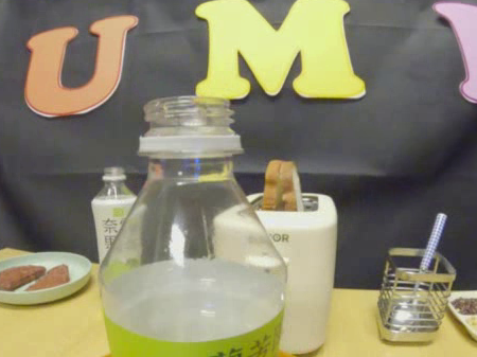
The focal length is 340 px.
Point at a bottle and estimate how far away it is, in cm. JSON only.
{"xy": [192, 269], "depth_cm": 9.7}
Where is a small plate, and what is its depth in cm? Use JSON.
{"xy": [46, 259], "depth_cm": 63.2}
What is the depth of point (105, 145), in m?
0.68
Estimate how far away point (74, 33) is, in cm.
66.2
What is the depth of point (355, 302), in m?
0.50
